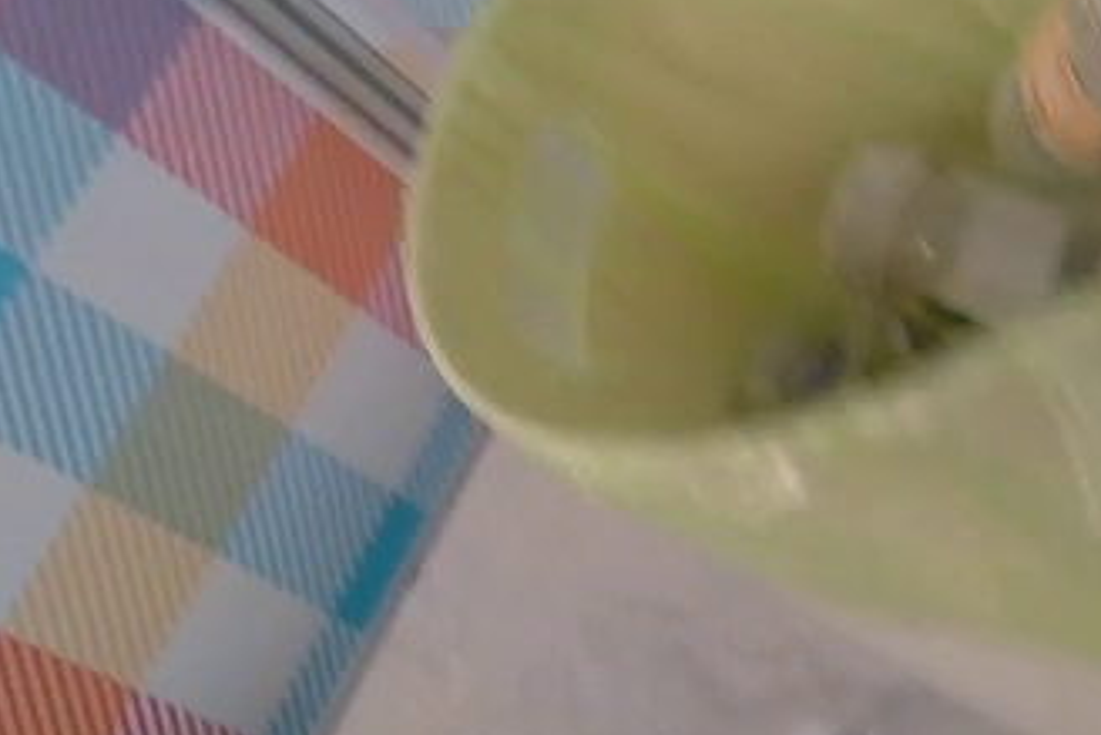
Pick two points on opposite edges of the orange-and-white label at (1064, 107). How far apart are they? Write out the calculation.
Real size ≈ 3.6 cm
Opposite edges: (1034, 31), (1088, 165)
Apparent size = √((1088 - 1034)² + (165 - 31)²) = 144 px
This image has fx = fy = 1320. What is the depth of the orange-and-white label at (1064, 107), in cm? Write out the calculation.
Depth = focal length · real size / apparent size = 1320 · 3.6 / 144 = 33.0 cm
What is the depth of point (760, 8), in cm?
38.6
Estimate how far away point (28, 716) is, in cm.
71.3
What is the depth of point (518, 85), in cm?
34.7
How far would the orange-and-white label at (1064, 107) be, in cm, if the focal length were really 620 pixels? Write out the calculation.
Depth = focal length · real size / apparent size = 620 · 3.6 / 144 = 15.5 cm
